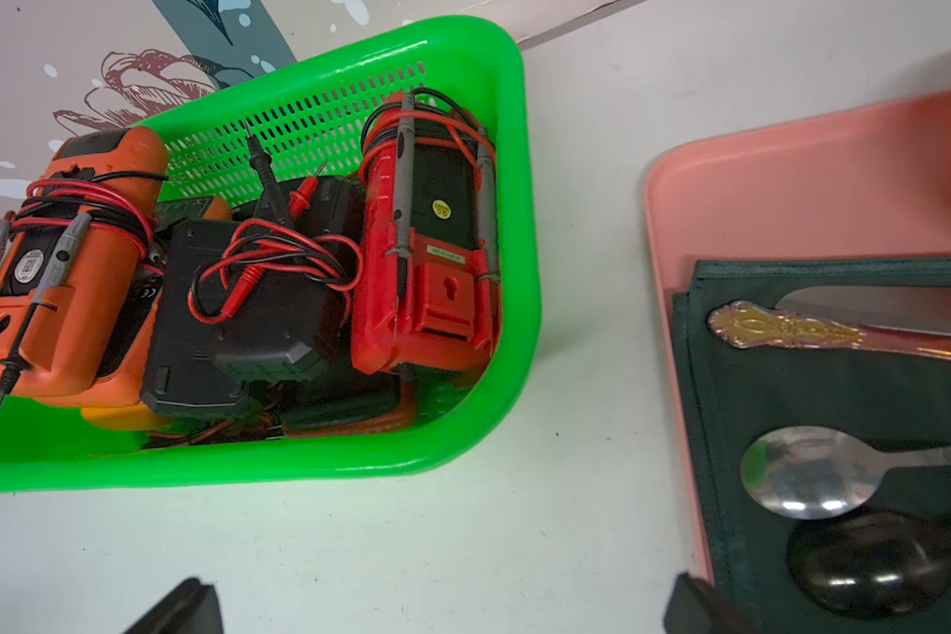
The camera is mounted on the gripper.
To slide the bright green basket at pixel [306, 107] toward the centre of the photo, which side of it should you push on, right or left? left
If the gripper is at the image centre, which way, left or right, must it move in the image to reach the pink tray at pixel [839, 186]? right
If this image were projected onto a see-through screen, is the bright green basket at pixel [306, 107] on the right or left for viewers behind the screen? right
